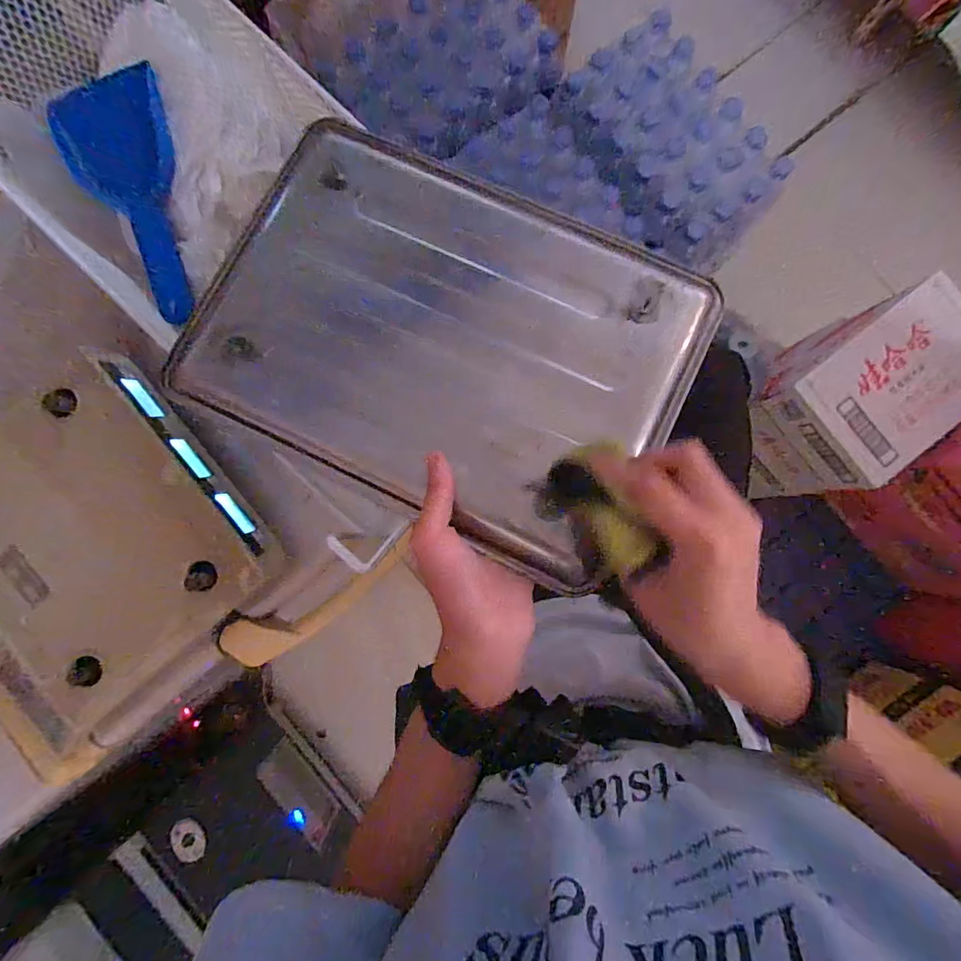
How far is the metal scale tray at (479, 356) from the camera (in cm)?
34.3
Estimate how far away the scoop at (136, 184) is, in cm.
54.4
